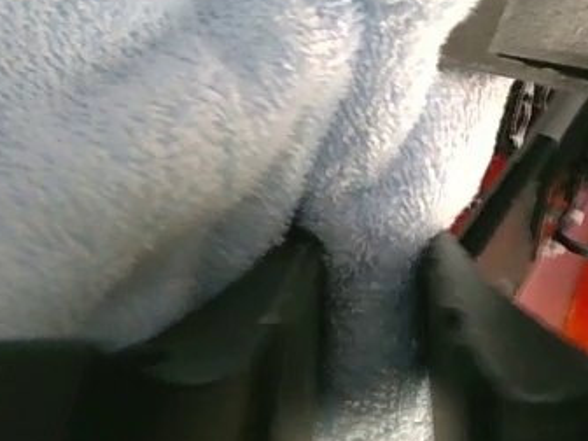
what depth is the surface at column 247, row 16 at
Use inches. 4.2 inches or so.
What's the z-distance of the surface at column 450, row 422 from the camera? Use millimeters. Looks like 93 millimeters.
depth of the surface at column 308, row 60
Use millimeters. That's 109 millimeters.
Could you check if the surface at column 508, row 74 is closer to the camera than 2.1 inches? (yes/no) no
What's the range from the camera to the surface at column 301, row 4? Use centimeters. 10.7 centimeters or so.
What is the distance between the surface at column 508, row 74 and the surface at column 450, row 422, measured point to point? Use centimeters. About 7.0 centimeters.
